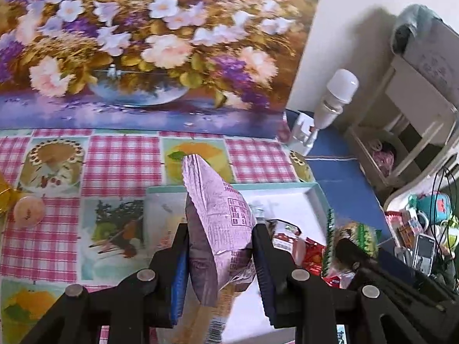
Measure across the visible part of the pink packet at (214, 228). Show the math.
Actual size ≈ 3.2 cm
Edge pixels: (188, 231), (253, 226)
Apparent size = √((253 − 188)² + (231 − 226)²) = 65 px
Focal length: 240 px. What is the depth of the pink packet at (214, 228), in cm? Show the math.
Depth = focal length × actual size ÷ apparent size = 240 × 3.2 ÷ 65 = 11.8 cm
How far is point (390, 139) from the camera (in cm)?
74.1
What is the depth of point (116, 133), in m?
0.39
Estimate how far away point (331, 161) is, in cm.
51.0
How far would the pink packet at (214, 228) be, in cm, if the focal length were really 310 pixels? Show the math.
Depth = focal length × actual size ÷ apparent size = 310 × 3.2 ÷ 65 = 15.3 cm
